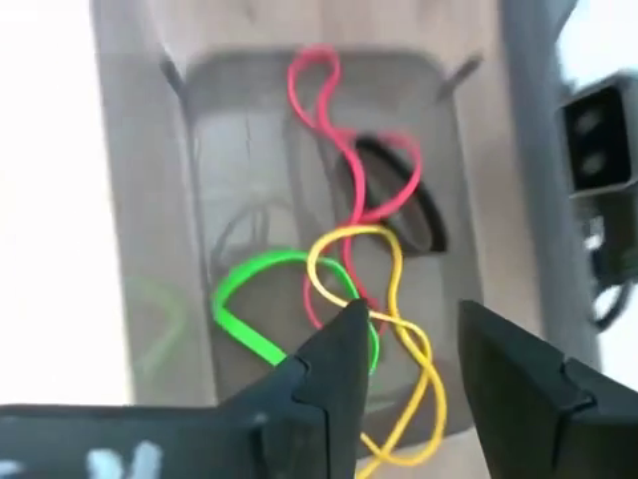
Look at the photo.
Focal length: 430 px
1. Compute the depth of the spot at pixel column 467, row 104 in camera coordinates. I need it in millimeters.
202 millimetres
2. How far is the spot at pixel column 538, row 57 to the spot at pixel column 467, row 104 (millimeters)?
49 millimetres
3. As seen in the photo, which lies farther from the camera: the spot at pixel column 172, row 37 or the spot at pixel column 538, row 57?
the spot at pixel column 538, row 57
